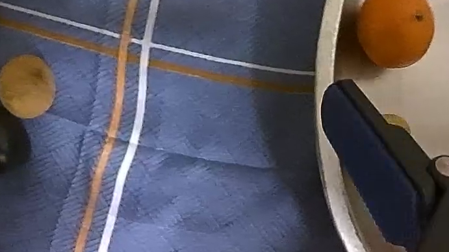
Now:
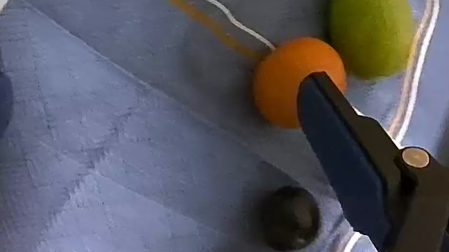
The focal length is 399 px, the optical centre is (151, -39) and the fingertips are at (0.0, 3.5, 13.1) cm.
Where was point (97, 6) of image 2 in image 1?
out of view
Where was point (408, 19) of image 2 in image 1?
out of view
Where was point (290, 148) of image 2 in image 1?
out of view
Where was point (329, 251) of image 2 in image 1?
[81, 173]
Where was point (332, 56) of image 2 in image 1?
out of view
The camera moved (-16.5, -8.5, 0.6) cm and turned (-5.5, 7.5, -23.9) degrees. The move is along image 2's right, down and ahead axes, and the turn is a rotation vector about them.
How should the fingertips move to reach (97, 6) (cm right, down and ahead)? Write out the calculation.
In image 1: out of view, so can't triangulate
Depth ≈ 14.0 cm
Right of the camera = (x - centre x) * depth / focal length = (97 - 151) * 14.0 / 399 = -1.9 cm
Down from the camera = (y - centre y) * depth / focal length = (6 - (-39)) * 14.0 / 399 = 1.6 cm
From the fingertips = (right, down, depth) - fingertips = (-1.9, 1.6, 14.0) - (0.0, 3.5, 13.1) = (-1.9, -1.9, 0.9) cm
Between the fingers? maybe
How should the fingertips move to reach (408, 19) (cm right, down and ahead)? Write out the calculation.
In image 1: out of view, so can't triangulate
Depth ≈ 14.5 cm
Right of the camera ≈ 11.0 cm
Down from the camera ≈ 2.5 cm
From the fingertips = (right, down, depth) - fingertips = (11.0, 2.5, 14.5) - (0.0, 3.5, 13.1) = (11.0, -1.0, 1.4) cm
Between the fingers? no
